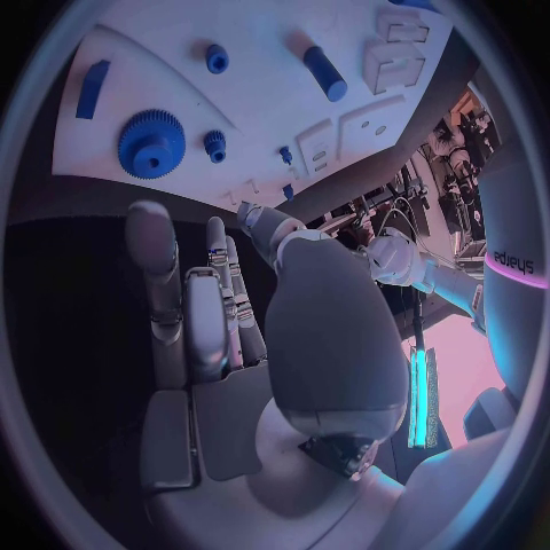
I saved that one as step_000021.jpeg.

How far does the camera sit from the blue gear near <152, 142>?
around 0.083 m

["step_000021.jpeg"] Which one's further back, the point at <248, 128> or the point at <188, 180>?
the point at <188, 180>

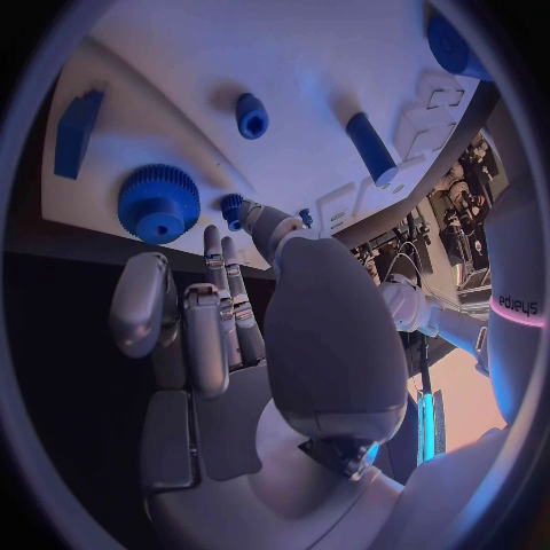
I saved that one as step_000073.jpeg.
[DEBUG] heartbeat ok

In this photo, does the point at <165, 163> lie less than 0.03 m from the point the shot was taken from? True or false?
false

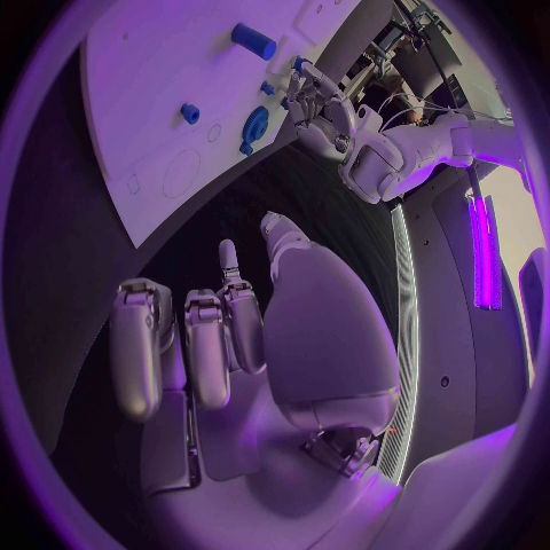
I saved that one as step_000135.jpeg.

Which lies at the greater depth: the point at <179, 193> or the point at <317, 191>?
the point at <317, 191>

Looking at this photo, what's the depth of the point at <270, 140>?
around 0.362 m

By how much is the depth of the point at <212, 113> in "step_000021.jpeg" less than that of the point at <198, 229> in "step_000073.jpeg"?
0.043 m

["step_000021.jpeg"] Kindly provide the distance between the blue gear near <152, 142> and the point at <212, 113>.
around 0.056 m

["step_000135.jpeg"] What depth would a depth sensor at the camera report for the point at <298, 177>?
around 1.010 m

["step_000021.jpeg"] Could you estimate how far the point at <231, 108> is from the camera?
around 0.106 m

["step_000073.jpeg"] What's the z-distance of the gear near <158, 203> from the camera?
around 0.078 m

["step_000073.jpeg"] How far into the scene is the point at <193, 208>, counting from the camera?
around 0.101 m

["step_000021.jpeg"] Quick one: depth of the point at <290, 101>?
around 0.117 m

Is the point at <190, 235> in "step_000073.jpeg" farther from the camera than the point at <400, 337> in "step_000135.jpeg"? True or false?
false

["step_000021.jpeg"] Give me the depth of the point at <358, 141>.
around 0.205 m

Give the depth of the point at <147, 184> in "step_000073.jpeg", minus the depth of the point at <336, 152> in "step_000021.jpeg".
-0.156 m

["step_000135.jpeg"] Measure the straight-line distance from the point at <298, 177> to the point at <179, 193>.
around 0.995 m

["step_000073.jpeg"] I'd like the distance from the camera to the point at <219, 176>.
around 0.100 m

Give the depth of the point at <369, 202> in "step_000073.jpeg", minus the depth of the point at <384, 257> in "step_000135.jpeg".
-1.258 m

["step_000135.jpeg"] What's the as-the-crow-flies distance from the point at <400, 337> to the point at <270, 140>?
around 1.721 m

